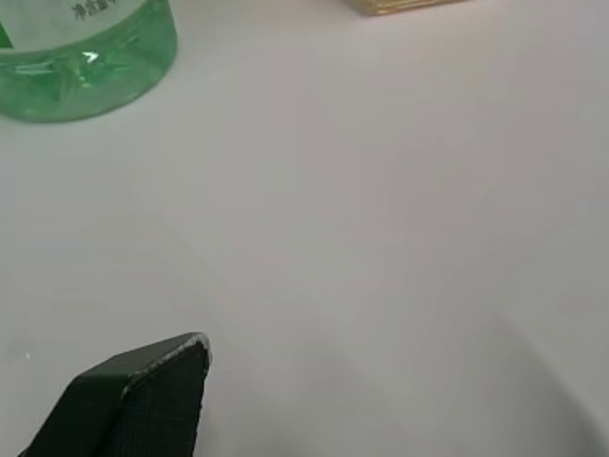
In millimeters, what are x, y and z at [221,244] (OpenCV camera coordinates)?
(-19, 4, 156)

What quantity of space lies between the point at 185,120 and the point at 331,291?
3.01 inches

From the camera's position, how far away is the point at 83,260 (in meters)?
0.156

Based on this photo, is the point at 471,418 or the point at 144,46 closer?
the point at 471,418

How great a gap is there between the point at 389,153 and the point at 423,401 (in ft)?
0.239

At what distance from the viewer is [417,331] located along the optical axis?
13.3 cm

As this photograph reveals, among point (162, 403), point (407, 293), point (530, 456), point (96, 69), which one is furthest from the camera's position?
point (96, 69)

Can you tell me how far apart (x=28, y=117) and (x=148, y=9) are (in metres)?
0.044

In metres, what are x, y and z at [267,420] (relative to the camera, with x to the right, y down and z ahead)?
(-0.007, 0.037, 0.123)

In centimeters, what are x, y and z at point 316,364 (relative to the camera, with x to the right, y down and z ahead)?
(0.2, 2.7, 13.0)

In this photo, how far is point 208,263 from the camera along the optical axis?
0.152 m

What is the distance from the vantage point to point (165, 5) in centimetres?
19.4

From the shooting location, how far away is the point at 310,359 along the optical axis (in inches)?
5.16

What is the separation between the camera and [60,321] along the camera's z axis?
0.144 meters

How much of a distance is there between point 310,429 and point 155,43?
120 mm

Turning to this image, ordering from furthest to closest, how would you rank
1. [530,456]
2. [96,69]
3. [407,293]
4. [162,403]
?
[96,69]
[407,293]
[530,456]
[162,403]

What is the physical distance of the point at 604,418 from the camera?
0.114m

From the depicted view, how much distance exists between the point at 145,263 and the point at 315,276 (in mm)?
40

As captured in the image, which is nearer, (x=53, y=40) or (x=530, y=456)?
(x=530, y=456)

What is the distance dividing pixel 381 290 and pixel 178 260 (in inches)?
1.87

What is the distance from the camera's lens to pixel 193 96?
19.9 cm

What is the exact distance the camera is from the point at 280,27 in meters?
0.220

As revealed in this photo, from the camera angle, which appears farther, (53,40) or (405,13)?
(405,13)
